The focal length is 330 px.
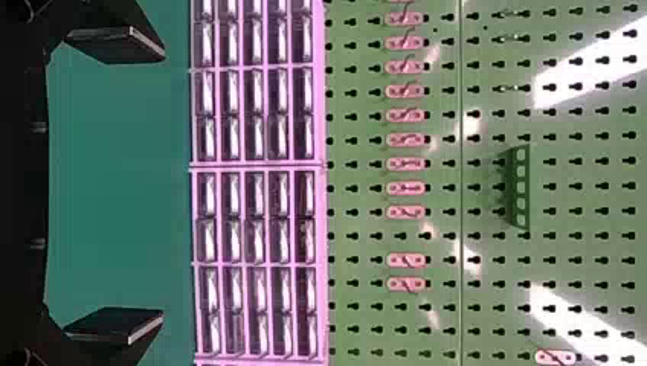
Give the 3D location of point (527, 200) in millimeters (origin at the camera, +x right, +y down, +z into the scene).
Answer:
(371, 27, 600)

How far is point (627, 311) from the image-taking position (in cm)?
66.1

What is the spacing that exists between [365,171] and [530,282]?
40.5 centimetres

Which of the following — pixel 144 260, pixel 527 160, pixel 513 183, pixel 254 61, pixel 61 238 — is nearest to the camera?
pixel 61 238

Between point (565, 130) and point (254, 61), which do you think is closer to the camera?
point (254, 61)

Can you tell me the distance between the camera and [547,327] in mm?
659

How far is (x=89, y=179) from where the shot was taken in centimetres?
34.9

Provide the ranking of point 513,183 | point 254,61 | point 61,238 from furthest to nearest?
point 513,183 > point 254,61 > point 61,238

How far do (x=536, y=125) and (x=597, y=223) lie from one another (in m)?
0.229

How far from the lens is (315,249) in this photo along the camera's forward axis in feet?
1.784

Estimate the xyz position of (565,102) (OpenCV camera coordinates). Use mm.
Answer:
(480, -166, 652)

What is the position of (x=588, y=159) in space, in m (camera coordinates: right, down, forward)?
(0.524, -0.053, 0.649)

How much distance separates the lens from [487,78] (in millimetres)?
664

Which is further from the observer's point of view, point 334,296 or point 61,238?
point 334,296

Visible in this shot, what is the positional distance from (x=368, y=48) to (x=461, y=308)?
57.3 cm

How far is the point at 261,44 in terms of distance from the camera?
54.6 centimetres

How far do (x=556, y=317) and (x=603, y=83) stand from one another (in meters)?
0.480

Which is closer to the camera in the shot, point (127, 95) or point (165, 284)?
point (127, 95)

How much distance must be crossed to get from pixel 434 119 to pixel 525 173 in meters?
0.198

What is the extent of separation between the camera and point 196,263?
1.832 feet

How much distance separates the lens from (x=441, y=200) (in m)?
0.677

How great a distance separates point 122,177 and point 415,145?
0.521 metres

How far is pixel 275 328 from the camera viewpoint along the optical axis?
554 mm
